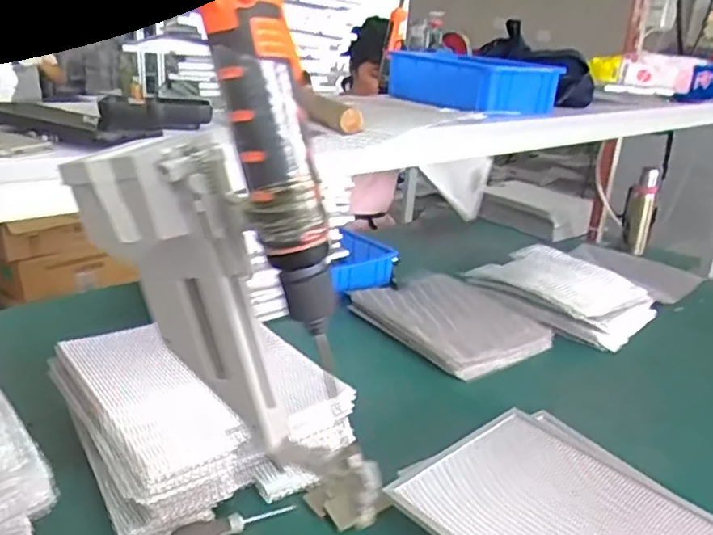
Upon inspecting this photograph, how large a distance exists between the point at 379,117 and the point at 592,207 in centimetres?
108.0

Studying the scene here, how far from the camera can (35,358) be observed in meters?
1.020

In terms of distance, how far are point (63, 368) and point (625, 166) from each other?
1.537m

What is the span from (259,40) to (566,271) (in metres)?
1.244

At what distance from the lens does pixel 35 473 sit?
54.1cm

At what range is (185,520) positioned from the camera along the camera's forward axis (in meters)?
0.733

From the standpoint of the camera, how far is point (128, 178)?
0.302m

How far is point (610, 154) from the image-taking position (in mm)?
1831

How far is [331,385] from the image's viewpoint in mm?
836

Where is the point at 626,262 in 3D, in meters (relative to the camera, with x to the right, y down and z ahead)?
(0.740, -0.014, 1.736)

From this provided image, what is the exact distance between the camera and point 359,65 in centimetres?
183.6

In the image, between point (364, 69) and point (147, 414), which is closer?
point (147, 414)

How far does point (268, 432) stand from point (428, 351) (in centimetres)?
79.2

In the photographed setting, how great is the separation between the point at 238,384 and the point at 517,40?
90.9cm

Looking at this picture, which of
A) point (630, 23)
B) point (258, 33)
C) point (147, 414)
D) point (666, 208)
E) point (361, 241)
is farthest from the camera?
point (666, 208)

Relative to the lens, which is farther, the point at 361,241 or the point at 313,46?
the point at 361,241

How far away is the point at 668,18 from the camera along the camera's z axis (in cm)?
171.4

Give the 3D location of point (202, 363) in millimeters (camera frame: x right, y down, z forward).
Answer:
(-89, 55, 366)

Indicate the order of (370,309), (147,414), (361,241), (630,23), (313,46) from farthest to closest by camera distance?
(630,23) > (361,241) > (370,309) > (313,46) > (147,414)

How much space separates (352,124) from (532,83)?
0.411 m

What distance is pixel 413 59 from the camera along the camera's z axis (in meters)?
1.012

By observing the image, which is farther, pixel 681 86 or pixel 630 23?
pixel 630 23

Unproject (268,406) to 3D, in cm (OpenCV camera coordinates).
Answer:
(-5.1, 8.0, 36.6)
